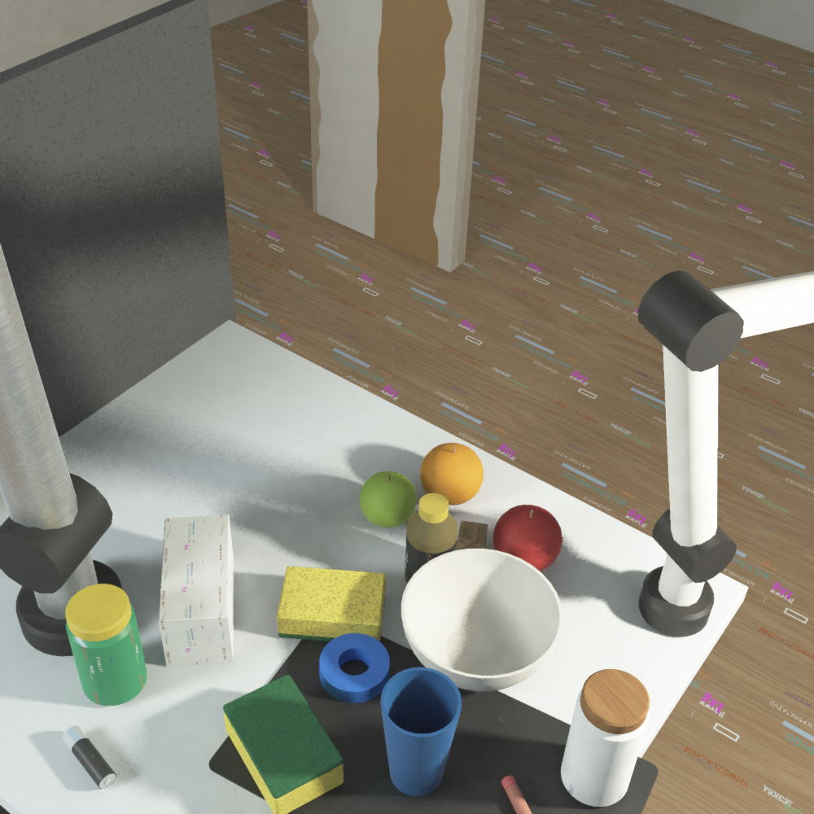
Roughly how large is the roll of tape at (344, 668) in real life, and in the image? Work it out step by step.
Physical size ~ 6.8 cm
Edges: (319, 668), (389, 668)
Size in the image = 389 - 319 = 70 px
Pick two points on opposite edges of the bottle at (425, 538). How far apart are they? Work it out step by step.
Physical size ~ 5.2 cm
Edges: (406, 537), (456, 540)
Size in the image = sqrt((456 - 406)**2 + (540 - 537)**2) = 50 px
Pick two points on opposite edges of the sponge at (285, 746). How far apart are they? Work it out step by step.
Physical size ~ 11.2 cm
Edges: (254, 690), (314, 797)
Size in the image = sqrt((314 - 254)**2 + (797 - 690)**2) = 123 px
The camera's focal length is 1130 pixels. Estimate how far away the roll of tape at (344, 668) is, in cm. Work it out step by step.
Distance = focal length * physical size / size in the image = 1130 * 6.8 / 70 = 109.8 cm
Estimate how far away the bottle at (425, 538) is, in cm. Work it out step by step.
Distance = focal length * physical size / size in the image = 1130 * 5.2 / 50 = 117.5 cm
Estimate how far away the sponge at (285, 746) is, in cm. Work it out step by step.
Distance = focal length * physical size / size in the image = 1130 * 11.2 / 123 = 102.9 cm
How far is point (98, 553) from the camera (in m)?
1.231
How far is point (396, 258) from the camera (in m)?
2.943
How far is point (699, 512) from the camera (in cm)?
104.9
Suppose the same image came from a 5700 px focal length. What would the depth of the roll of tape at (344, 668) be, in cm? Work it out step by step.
Distance = focal length * physical size / size in the image = 5700 * 6.8 / 70 = 553.7 cm
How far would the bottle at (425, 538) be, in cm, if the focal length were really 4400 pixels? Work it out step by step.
Distance = focal length * physical size / size in the image = 4400 * 5.2 / 50 = 457.6 cm
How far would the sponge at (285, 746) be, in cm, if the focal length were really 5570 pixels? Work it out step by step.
Distance = focal length * physical size / size in the image = 5570 * 11.2 / 123 = 507.2 cm
